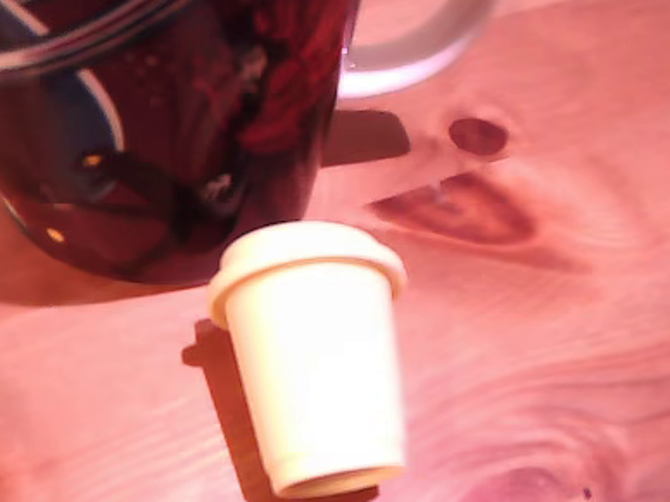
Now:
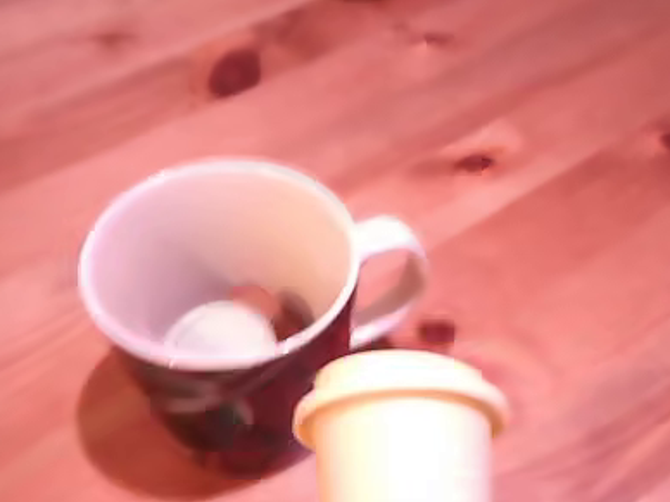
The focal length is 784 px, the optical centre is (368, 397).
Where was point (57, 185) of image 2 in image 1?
out of view
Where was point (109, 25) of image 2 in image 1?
out of view
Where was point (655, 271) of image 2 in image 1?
out of view
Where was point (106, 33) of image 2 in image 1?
out of view
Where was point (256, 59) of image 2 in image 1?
out of view
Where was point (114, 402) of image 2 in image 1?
out of view
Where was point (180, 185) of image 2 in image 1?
out of view
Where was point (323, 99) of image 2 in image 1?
out of view
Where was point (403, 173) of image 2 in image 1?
out of view
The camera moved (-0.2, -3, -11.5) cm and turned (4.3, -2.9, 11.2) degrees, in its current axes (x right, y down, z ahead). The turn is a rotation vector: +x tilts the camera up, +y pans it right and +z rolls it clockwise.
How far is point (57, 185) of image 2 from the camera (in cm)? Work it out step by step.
Match in image 1: out of view, so can't triangulate
Depth by eye ≈ 35.6 cm
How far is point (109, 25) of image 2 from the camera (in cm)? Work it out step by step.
Match in image 1: out of view, so can't triangulate
Depth by eye ≈ 42.3 cm
